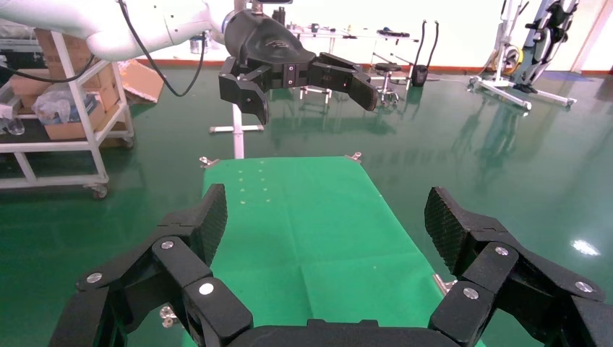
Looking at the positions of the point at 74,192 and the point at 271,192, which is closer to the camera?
the point at 271,192

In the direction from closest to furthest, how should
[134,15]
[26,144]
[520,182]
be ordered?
[134,15] → [26,144] → [520,182]

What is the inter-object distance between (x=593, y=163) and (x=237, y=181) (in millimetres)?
2775

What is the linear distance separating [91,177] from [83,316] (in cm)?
207.8

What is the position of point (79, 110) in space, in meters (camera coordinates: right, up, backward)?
(-1.150, 0.333, -1.570)

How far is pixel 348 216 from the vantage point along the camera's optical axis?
3.533 feet

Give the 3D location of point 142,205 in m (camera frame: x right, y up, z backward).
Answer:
(-0.915, -0.157, -1.724)

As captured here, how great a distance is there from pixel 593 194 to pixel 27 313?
3.133 metres

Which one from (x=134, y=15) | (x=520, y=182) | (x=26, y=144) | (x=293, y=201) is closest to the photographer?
(x=134, y=15)

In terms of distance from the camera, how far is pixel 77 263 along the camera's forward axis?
1383 mm

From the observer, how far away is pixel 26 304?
121.4cm

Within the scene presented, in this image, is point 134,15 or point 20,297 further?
point 20,297

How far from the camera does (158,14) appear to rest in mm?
480

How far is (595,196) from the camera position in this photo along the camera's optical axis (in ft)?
6.824

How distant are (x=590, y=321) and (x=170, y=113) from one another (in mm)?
3082

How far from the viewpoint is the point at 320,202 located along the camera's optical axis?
1.138 meters

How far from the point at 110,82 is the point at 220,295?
242.1 centimetres

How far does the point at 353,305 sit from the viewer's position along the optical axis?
30.64 inches

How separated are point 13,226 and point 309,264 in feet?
5.403

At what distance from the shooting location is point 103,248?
1.460 metres

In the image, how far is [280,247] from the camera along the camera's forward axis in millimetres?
945

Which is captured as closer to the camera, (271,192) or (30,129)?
(271,192)

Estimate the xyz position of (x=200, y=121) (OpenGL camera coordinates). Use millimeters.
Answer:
(-912, 473, -2659)
